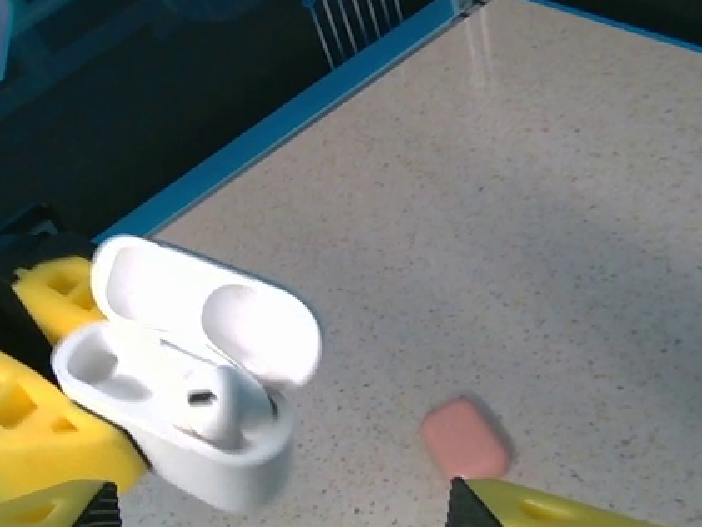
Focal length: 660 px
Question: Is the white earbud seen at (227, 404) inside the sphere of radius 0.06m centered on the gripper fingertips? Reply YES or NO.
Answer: YES

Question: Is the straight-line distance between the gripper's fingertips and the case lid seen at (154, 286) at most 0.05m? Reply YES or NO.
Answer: NO

